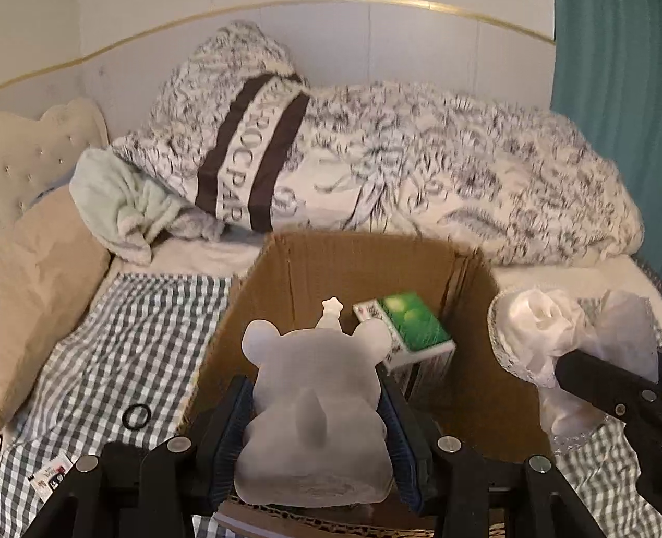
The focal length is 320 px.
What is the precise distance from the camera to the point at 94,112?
42.98 inches

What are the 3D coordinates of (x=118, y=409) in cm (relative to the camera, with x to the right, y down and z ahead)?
(-25.3, 16.2, 29.5)

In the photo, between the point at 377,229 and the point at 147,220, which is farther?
the point at 147,220

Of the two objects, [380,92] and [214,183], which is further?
[380,92]

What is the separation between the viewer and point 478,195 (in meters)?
0.496

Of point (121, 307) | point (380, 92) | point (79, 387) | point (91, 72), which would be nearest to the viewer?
point (79, 387)

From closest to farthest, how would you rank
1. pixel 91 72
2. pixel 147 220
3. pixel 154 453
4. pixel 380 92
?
1. pixel 154 453
2. pixel 147 220
3. pixel 380 92
4. pixel 91 72

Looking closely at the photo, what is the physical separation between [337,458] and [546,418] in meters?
0.105

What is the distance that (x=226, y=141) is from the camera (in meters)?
0.472

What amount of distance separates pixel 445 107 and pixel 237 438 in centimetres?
76.1

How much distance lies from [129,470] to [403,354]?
10.22 inches

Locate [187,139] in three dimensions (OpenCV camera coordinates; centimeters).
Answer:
(-25.1, -24.0, 50.5)

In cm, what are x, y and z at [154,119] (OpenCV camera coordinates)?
(-52.1, -47.2, 79.8)

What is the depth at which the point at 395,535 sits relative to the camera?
0.110 metres

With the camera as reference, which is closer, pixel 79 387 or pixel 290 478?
pixel 290 478

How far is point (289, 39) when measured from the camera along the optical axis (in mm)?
958

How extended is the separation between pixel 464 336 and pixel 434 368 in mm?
58

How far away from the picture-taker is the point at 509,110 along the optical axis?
67.2cm

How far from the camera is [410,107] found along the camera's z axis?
1.968 ft

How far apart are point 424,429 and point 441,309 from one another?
0.308 meters

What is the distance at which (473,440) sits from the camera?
0.826 feet

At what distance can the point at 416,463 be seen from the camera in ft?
0.224

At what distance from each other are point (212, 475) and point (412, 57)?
125.3 cm
